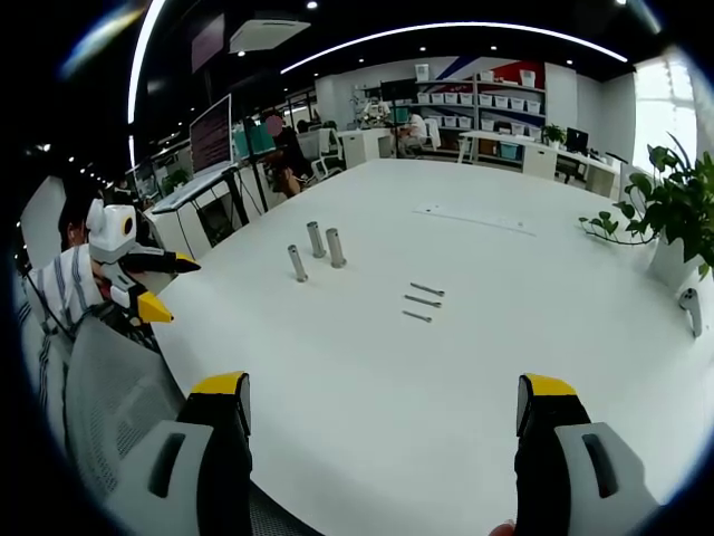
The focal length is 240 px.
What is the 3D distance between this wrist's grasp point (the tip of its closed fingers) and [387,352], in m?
0.132

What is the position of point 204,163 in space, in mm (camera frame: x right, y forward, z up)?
(-609, 638, 401)

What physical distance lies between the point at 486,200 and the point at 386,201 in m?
0.277

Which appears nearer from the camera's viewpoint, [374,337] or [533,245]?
[374,337]

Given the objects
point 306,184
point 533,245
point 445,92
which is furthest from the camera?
point 445,92

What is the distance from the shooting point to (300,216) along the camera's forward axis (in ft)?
1.978

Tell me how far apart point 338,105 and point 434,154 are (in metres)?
2.942

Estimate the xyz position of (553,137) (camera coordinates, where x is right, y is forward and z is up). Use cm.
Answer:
(225.6, 189.7, 167.2)

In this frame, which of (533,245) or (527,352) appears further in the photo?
(533,245)

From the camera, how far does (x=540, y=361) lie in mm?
205

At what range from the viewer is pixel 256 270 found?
418mm

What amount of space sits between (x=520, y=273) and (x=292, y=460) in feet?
1.296

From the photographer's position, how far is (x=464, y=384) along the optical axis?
0.207 metres

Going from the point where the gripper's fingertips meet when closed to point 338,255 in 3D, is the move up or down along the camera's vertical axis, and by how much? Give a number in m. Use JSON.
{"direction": "up", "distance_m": 0.091}

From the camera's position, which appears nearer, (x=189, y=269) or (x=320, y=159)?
(x=189, y=269)

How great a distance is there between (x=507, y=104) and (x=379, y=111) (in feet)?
8.515

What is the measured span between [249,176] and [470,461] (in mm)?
2317

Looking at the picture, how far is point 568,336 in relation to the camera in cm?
21.8

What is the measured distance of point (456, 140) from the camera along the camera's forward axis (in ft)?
14.219

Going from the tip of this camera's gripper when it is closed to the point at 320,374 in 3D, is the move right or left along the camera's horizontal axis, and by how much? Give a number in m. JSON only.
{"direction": "left", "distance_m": 0.059}

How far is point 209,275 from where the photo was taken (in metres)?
0.431

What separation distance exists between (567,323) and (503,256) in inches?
6.60

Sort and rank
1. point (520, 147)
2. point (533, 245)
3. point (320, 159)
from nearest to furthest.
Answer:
point (533, 245) < point (320, 159) < point (520, 147)

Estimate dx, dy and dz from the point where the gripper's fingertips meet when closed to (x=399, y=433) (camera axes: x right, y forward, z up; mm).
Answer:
(22, 52, -84)

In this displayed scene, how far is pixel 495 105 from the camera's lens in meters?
3.368

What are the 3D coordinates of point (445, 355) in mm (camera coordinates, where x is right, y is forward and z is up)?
(81, 239, -90)

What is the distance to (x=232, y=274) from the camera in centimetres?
42.2
